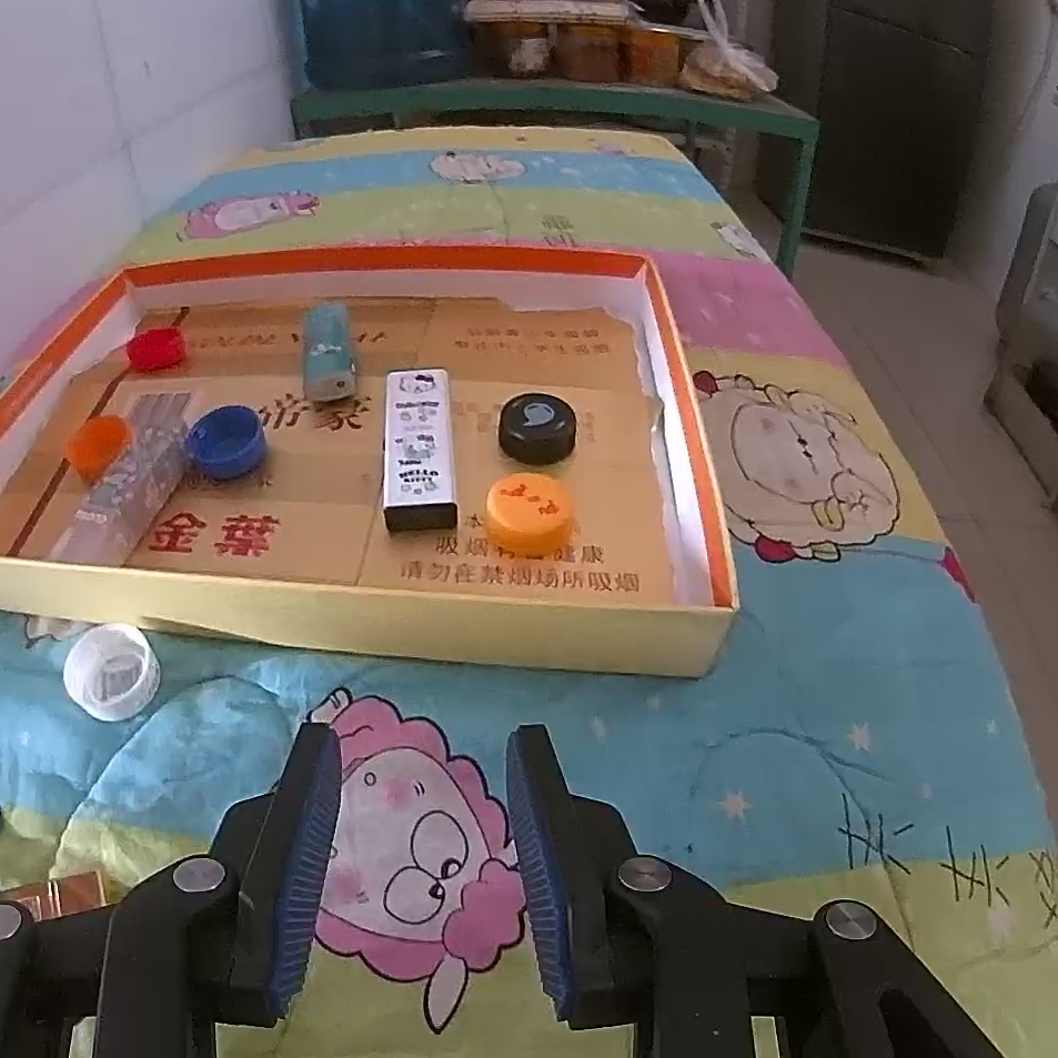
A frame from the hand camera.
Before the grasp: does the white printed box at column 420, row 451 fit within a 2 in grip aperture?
yes
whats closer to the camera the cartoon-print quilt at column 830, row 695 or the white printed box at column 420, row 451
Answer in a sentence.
From the camera's viewpoint, the closer of the cartoon-print quilt at column 830, row 695 and the white printed box at column 420, row 451 is the cartoon-print quilt.
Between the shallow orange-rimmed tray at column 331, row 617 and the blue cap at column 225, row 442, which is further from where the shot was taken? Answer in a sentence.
Of the two, the blue cap at column 225, row 442 and the shallow orange-rimmed tray at column 331, row 617, the farther is the blue cap.
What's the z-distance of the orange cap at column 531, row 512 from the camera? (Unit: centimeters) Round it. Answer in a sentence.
The depth of the orange cap at column 531, row 512 is 22 cm.
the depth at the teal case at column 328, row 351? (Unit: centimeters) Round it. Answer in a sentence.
From the viewpoint of this photo, the teal case at column 328, row 351 is 28 cm away.
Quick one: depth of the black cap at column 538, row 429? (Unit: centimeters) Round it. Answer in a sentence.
The range from the camera to the black cap at column 538, row 429 is 25 cm.
